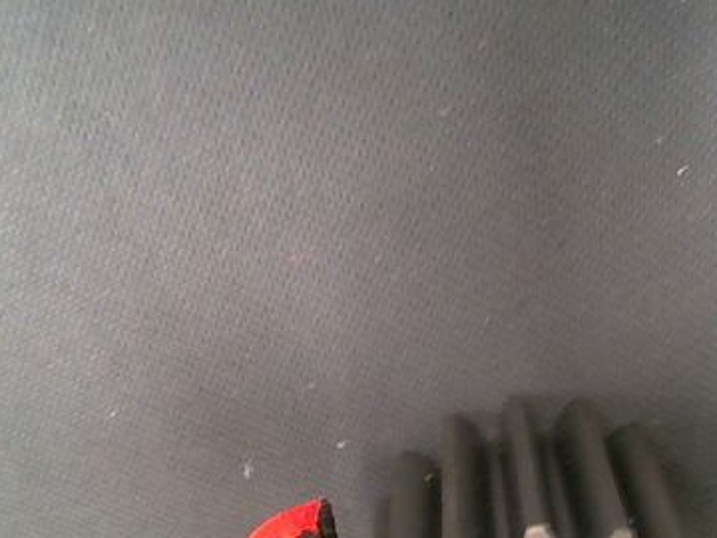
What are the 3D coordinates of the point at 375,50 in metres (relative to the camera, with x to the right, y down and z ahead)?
(0.002, -0.021, 0.077)

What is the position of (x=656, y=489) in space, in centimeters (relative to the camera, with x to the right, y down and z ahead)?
(3.2, 2.4, 7.9)

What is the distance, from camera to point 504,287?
0.280 ft

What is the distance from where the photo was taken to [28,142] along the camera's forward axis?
0.083m

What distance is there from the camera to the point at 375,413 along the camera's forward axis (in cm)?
9.3

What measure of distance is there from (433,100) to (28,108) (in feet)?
0.129

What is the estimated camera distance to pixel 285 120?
0.080 metres

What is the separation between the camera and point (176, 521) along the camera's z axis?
0.101 m

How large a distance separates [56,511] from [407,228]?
0.194ft

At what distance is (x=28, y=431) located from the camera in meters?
0.097

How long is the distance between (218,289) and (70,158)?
0.063ft

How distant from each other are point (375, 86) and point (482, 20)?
0.47 inches

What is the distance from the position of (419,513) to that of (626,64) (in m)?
0.052

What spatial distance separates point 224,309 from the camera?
0.089 m

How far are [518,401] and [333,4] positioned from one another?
0.047 m

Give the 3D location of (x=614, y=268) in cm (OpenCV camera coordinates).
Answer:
(2.8, 0.0, 8.4)

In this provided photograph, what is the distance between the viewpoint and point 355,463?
9.6 cm

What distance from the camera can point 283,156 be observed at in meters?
0.082
